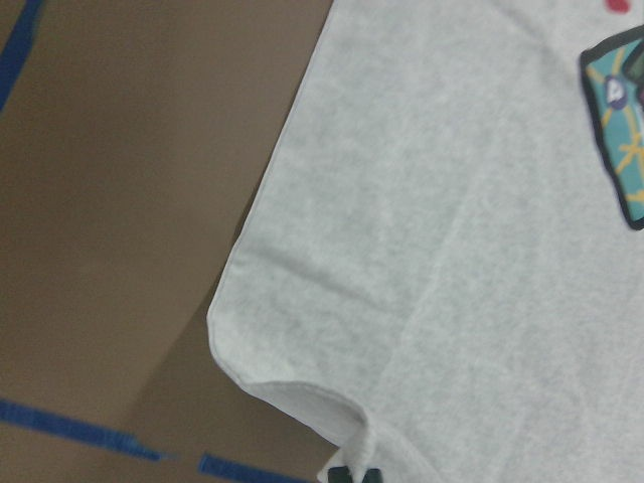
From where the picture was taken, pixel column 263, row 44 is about 25 cm away.
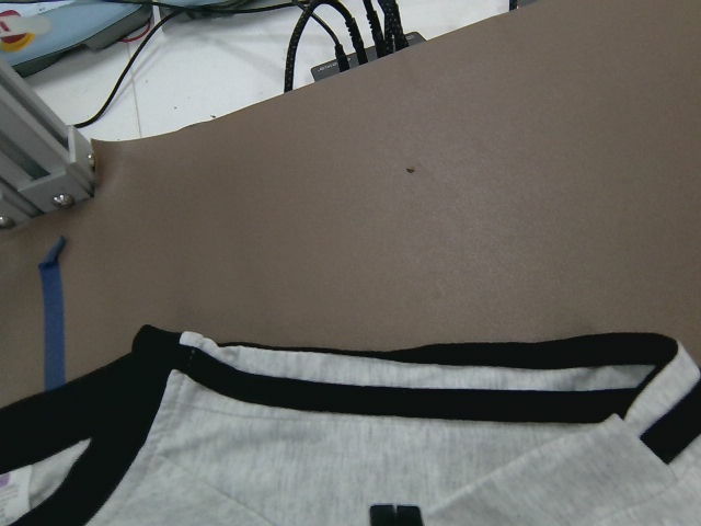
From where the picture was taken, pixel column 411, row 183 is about 25 cm away.
